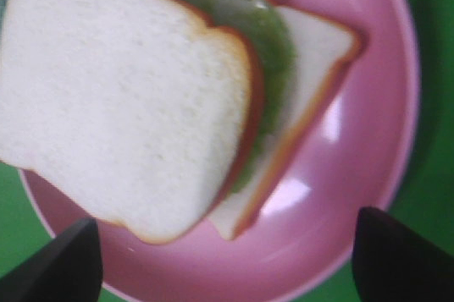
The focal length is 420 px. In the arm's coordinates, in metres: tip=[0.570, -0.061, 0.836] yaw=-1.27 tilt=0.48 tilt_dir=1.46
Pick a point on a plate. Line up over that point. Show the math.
Plate: pixel (347, 167)
Where the gripper would land: (299, 170)
Offset right in the image ≈ 0.022 m
Offset up in the image ≈ 0.006 m
Image right, in the arm's axes = (cos(yaw), sin(yaw)) = (cos(-1.27), sin(-1.27)) = (0.296, -0.955)
Image up, in the arm's axes = (-sin(yaw), cos(yaw)) = (0.955, 0.296)
Move = offset right × image right + offset up × image up = 0.022 × (0.296, -0.955) + 0.006 × (0.955, 0.296) = (0.012, -0.019) m
Target = tip + move = (0.570, -0.061) + (0.012, -0.019) = (0.582, -0.080) m
Distance to move = √(0.012² + (-0.019)²) = 0.022 m
Lined up already (within 0.02 m)? 0.022 ≥ 0.02, so no
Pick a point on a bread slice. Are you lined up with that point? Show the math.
Bread slice: pixel (124, 99)
Where the gripper would land: (299, 170)
Offset right in the image ≈ -0.064 m
Offset up in the image ≈ 0.034 m
Image right, in the arm's axes = (cos(yaw), sin(yaw)) = (cos(-1.27), sin(-1.27)) = (0.296, -0.955)
Image up, in the arm's axes = (-sin(yaw), cos(yaw)) = (0.955, 0.296)
Move = offset right × image right + offset up × image up = -0.064 × (0.296, -0.955) + 0.034 × (0.955, 0.296) = (0.014, 0.071) m
Target = tip + move = (0.570, -0.061) + (0.014, 0.071) = (0.584, 0.010) m
Distance to move = √(0.014² + 0.071²) = 0.072 m
Lined up (within 0.02 m)? 0.072 ≥ 0.02, so no
